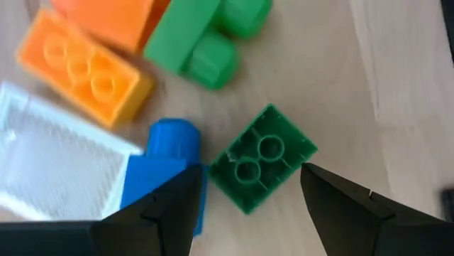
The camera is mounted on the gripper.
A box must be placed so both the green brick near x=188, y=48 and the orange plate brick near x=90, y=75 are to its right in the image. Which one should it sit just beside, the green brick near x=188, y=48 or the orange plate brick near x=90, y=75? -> The orange plate brick
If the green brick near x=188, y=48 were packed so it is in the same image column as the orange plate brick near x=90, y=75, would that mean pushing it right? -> No
